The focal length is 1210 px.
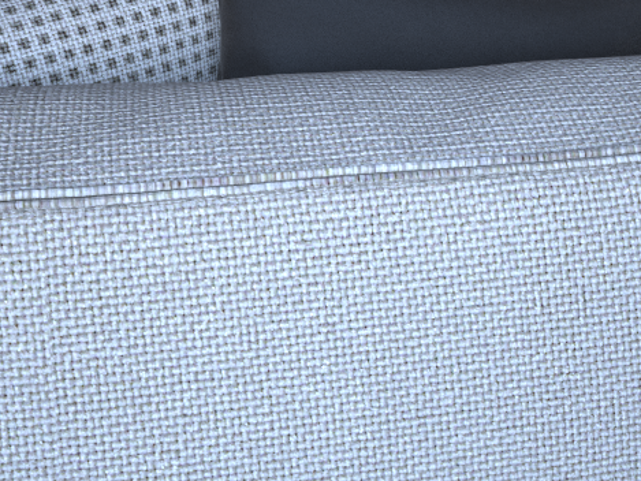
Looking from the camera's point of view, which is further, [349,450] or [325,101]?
[325,101]

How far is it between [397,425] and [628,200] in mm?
203

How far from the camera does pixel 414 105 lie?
812mm

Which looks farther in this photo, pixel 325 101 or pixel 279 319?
pixel 325 101

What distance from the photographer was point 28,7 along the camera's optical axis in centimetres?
100

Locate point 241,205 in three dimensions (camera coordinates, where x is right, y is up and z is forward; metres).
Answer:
(-0.05, 0.02, 0.74)

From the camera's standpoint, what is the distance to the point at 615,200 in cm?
76

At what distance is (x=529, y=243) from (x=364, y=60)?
308 mm

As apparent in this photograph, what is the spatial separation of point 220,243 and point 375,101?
0.51ft

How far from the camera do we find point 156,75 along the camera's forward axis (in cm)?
105

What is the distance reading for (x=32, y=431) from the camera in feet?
2.40

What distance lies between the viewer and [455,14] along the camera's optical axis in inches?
39.4

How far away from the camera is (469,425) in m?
0.76

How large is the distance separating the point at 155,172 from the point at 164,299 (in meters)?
0.08

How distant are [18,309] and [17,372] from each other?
37 millimetres

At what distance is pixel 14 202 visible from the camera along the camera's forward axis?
720 mm

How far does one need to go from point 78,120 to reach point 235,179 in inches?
4.9

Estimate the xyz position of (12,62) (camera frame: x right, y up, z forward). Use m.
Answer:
(-0.24, 0.14, 0.99)

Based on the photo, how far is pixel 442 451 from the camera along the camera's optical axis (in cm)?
76

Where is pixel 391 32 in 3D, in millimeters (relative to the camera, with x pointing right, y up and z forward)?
(59, 172, 994)
